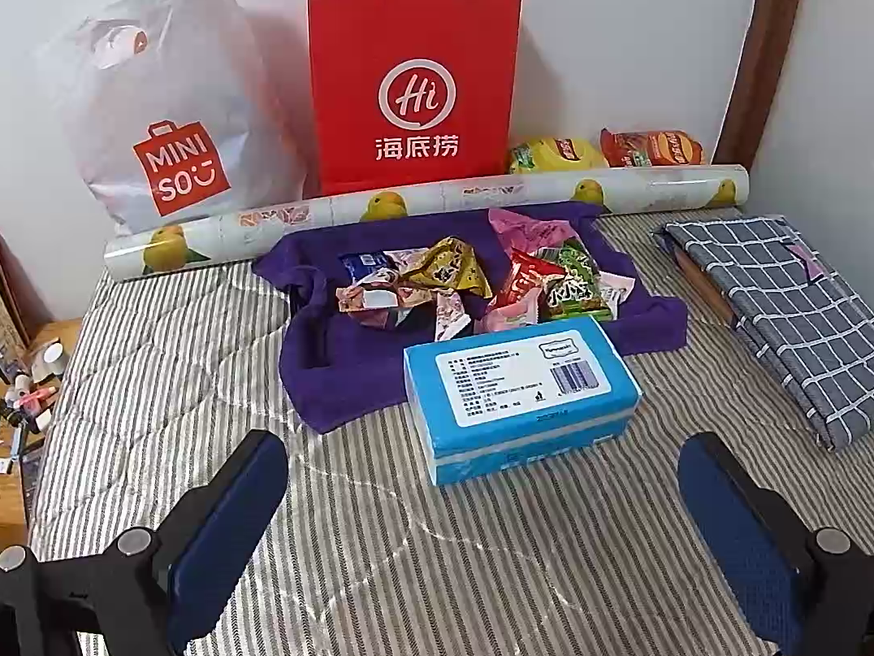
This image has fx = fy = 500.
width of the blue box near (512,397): 10 cm
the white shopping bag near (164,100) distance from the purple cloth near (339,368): 32 cm
